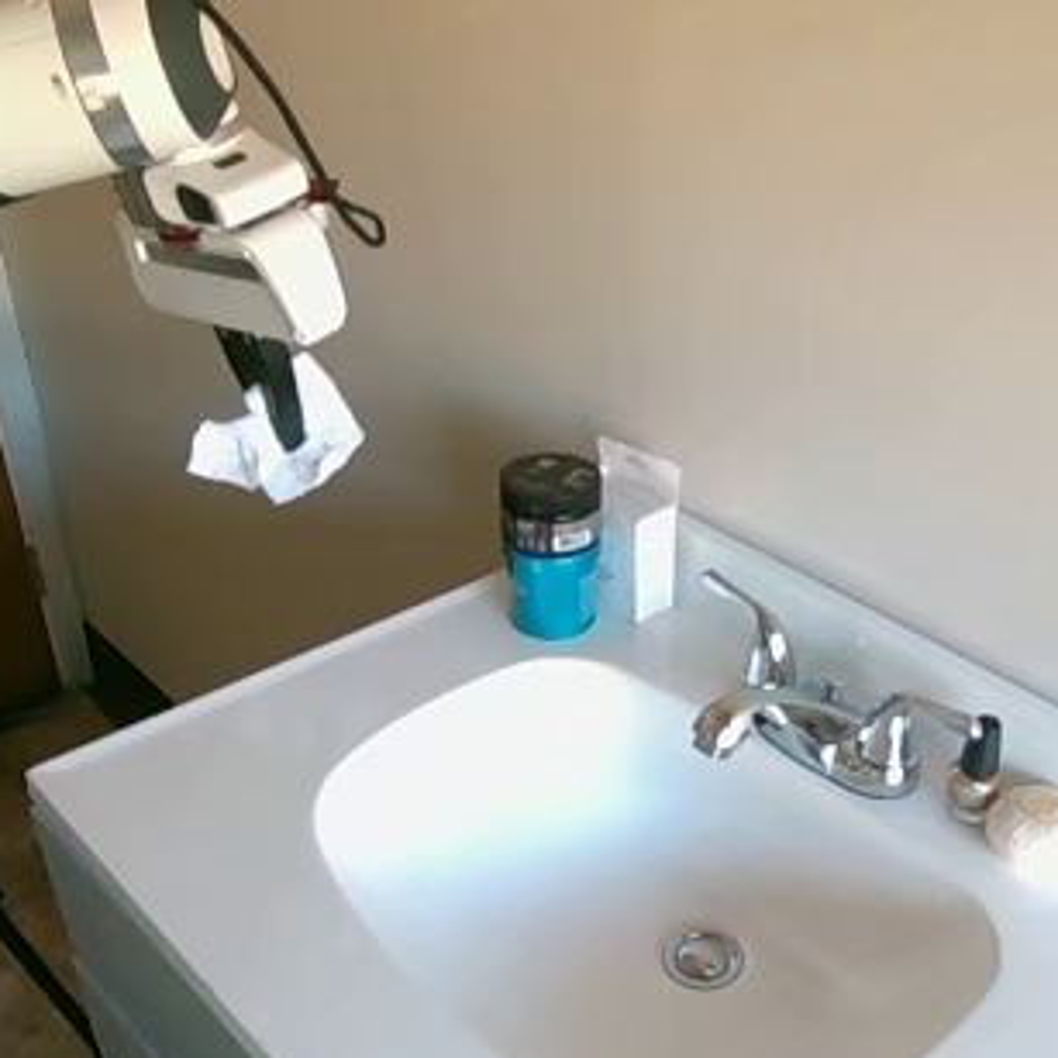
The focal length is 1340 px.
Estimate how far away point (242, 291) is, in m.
0.847
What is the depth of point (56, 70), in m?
0.684
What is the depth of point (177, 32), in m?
0.696
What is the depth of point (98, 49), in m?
0.684
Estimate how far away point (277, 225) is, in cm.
81.0
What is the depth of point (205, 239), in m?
0.820
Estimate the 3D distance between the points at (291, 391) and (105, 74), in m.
0.274
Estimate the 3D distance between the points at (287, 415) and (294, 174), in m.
0.184
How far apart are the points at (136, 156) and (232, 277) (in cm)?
12.6
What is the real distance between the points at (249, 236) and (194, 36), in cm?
12.1
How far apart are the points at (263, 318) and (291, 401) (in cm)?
9.7
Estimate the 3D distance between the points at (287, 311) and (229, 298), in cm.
6.9
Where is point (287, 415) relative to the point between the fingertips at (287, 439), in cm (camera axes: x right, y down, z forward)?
0.5, -1.4, -1.9
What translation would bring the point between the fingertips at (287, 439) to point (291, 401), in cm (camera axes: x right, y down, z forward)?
0.9, -2.3, -2.2
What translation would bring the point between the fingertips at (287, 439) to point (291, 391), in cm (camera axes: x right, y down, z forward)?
1.0, -2.9, -2.6
